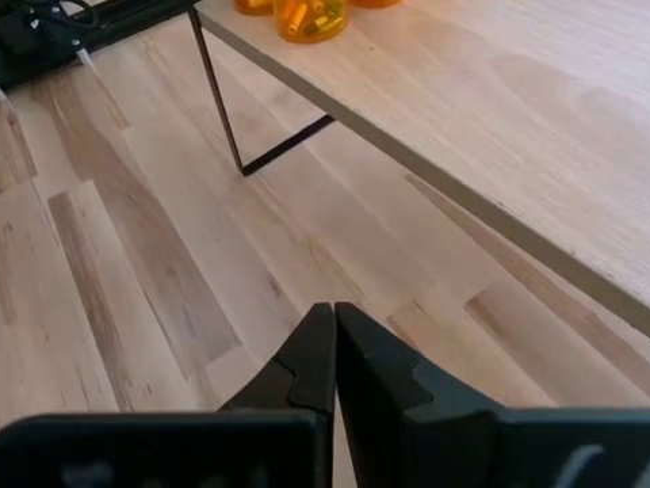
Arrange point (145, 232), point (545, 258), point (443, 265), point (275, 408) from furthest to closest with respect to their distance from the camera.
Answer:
point (145, 232), point (443, 265), point (545, 258), point (275, 408)

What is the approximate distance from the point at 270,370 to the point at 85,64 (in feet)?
1.862

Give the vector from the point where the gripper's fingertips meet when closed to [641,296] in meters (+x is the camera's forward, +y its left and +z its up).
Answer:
(0.024, -0.089, 0.003)

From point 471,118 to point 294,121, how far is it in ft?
0.842

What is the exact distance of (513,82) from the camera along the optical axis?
0.194 metres

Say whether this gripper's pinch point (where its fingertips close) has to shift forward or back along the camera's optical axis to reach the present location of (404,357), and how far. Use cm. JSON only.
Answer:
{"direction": "back", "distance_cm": 3.4}

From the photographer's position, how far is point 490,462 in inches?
1.49

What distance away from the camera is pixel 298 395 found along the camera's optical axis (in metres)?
0.062

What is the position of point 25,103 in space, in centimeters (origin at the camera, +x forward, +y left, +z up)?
(47.3, 33.9, 15.8)

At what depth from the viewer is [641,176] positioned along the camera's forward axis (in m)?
0.160

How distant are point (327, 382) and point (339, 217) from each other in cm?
28.2

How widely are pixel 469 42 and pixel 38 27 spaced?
51.3cm

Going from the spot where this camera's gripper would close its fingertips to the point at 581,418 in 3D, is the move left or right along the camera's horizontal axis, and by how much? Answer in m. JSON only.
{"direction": "right", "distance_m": 0.017}

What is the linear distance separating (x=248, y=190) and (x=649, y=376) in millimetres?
299

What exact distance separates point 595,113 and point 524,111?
2.6 centimetres

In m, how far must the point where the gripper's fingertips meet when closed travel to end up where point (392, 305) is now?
0.195

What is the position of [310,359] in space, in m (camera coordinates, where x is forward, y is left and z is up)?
(0.073, 0.002, -0.019)

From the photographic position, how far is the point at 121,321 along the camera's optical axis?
1.004 ft

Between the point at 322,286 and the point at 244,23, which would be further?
the point at 322,286

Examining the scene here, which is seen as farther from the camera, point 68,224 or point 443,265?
point 68,224

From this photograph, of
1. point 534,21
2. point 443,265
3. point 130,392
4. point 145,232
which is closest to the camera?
point 534,21

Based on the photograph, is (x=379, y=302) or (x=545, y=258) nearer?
(x=545, y=258)

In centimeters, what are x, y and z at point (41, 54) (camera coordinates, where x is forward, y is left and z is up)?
(48.5, 32.8, 21.8)

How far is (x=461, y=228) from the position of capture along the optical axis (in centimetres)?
33.2

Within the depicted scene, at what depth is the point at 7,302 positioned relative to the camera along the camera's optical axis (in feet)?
1.057

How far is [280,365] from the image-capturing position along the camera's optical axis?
0.232ft

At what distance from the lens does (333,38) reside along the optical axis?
0.225 meters
